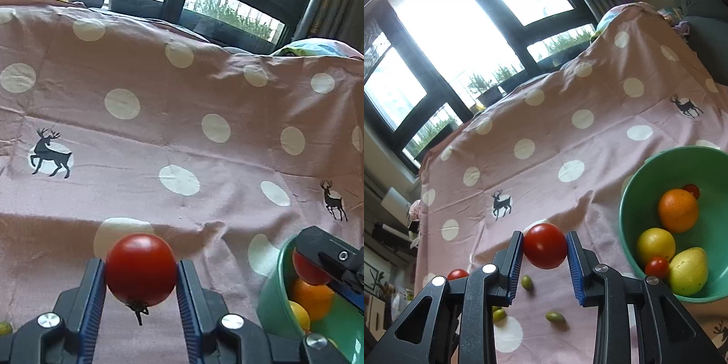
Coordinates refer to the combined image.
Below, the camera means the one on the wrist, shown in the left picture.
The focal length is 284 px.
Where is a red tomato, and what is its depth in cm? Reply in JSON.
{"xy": [140, 268], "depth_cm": 11.2}
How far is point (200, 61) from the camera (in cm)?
56.4
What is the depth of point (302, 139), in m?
0.575
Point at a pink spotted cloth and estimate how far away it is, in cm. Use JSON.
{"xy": [32, 102], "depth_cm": 42.6}
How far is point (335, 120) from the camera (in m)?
0.545
